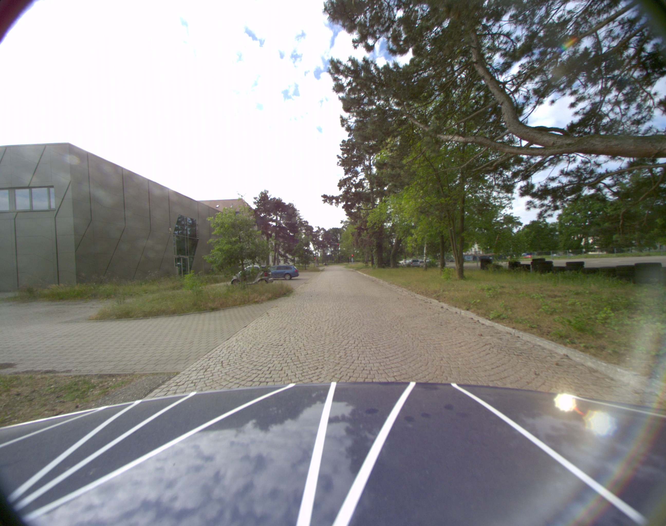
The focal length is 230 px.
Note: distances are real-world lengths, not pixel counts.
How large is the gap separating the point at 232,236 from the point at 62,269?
13.6m

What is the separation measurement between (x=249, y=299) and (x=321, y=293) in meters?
3.95

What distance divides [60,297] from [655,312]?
22.1 metres

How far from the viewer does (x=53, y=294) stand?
11.8 metres

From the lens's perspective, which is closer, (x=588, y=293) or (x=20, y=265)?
(x=588, y=293)

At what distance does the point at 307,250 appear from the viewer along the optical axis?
44.4 m

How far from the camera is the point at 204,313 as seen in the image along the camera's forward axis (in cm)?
811

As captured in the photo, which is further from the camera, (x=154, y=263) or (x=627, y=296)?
(x=154, y=263)

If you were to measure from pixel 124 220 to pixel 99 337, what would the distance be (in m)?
19.1

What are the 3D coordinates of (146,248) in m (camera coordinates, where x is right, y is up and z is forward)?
(-17.59, 1.62, 21.88)

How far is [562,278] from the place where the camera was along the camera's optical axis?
1077 cm

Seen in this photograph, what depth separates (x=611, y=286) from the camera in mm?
8579

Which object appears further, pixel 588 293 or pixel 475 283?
pixel 475 283

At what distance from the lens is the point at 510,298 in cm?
735

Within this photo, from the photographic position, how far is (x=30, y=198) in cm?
1697

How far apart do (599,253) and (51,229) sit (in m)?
88.9

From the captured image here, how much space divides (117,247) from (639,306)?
28485 mm

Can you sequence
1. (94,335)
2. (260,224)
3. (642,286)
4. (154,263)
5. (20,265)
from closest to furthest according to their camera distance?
(94,335) → (642,286) → (20,265) → (154,263) → (260,224)

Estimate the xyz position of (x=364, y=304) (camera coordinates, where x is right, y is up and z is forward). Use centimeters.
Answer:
(113, -148, 890)

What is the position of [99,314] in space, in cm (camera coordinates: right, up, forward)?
(-853, -177, 850)

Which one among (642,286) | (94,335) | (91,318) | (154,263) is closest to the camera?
(94,335)

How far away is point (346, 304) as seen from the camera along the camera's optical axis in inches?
356

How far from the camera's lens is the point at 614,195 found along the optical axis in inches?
306
